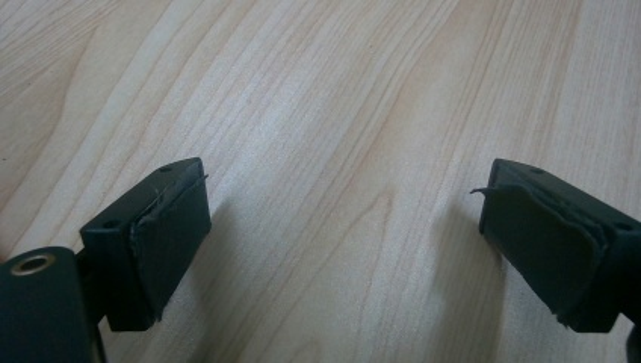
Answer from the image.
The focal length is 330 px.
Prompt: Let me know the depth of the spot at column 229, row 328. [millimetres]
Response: That's 89 millimetres.

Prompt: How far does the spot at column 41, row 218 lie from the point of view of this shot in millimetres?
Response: The camera is 101 millimetres from the spot at column 41, row 218.

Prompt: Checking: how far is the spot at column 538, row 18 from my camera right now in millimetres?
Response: The spot at column 538, row 18 sits about 138 millimetres away.

